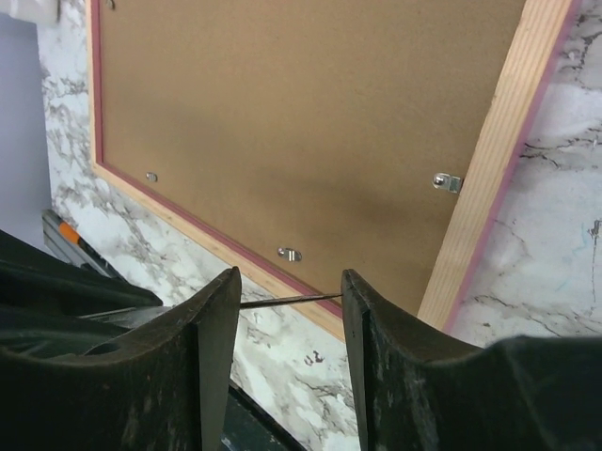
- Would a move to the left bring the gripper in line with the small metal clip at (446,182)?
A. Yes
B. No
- B.
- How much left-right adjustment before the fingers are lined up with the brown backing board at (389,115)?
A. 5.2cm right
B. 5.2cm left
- A.
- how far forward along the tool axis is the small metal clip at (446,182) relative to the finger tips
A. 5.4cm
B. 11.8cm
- A.
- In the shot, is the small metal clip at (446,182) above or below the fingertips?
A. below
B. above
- B.
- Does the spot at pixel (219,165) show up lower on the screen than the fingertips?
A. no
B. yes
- A.
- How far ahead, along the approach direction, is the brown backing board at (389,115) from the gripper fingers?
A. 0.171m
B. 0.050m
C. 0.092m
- C.
